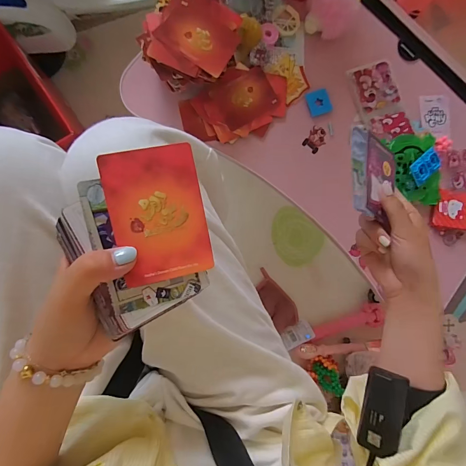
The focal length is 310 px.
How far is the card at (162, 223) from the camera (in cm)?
20.3
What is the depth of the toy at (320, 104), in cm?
46.5
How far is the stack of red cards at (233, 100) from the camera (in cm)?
43.8
